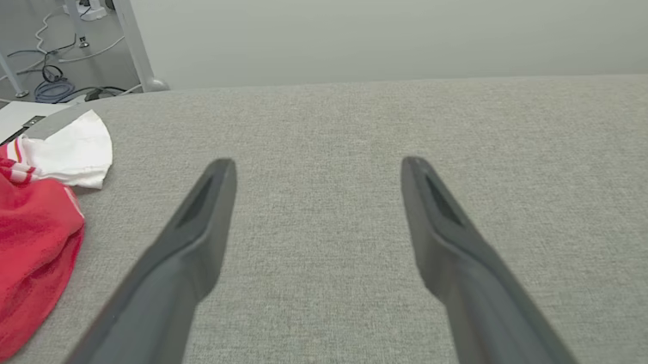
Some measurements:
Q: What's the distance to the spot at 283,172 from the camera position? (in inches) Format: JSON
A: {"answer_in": 13.0}
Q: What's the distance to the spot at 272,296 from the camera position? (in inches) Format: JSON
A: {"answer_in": 9.9}
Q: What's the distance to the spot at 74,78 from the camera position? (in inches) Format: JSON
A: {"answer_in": 50.2}
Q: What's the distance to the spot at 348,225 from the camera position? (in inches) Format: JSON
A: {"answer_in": 11.3}
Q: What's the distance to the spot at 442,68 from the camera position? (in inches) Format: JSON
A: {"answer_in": 26.4}
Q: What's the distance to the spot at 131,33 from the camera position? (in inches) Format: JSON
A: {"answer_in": 26.0}
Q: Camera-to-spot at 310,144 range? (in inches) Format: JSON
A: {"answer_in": 14.0}
